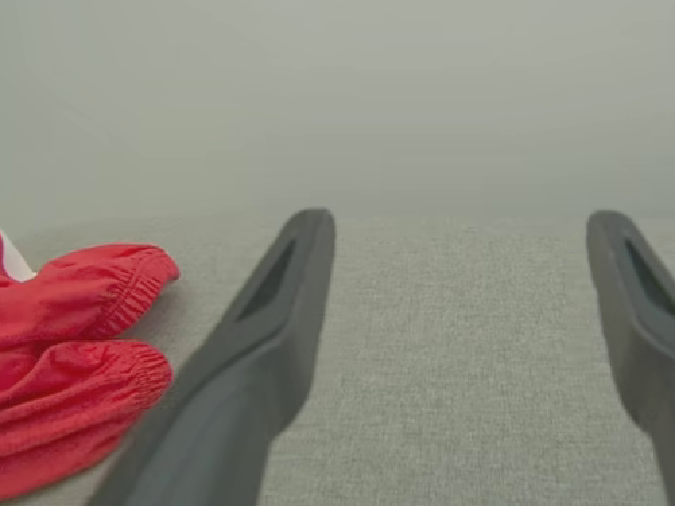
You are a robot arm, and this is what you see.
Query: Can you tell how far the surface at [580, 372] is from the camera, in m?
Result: About 0.292 meters.
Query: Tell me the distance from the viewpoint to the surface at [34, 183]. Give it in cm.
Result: About 87.0 centimeters.
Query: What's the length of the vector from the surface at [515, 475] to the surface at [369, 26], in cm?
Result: About 53.2 centimeters.
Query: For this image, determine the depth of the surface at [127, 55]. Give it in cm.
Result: About 75.4 centimeters.
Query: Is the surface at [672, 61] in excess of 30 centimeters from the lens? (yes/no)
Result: Yes.
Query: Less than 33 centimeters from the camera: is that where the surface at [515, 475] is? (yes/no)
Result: Yes.
